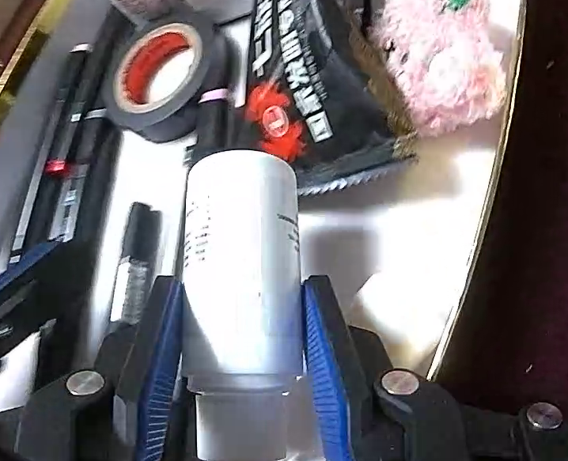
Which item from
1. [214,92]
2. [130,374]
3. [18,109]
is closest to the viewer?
[130,374]

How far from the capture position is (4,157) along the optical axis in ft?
0.73

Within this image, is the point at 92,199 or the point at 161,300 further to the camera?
the point at 92,199

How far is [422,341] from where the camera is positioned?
0.13 meters

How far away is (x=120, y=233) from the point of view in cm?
19.4

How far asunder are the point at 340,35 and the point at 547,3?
0.09 metres

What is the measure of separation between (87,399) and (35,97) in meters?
0.21

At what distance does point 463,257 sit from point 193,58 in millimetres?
129

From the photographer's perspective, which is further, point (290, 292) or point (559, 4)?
point (559, 4)

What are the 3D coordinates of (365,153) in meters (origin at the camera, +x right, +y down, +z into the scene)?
(0.023, -0.021, 0.134)

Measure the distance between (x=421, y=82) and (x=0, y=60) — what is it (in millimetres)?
1121

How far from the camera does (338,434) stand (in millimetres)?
78

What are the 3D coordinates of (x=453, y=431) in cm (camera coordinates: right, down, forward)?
(2.8, 3.3, 7.1)

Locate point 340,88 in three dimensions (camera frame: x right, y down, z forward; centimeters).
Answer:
(1.6, -3.9, 13.2)

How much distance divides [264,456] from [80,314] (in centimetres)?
12.1

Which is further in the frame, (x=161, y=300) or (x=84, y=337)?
(x=84, y=337)

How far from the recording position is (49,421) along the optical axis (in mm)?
68

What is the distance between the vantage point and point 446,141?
146mm

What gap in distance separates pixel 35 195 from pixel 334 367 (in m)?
0.18

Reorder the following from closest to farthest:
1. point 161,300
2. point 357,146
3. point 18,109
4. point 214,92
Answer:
point 161,300 → point 357,146 → point 214,92 → point 18,109

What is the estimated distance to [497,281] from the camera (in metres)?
0.13

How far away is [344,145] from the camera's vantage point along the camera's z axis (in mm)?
137

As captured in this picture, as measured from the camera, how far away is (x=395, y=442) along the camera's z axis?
7.5cm
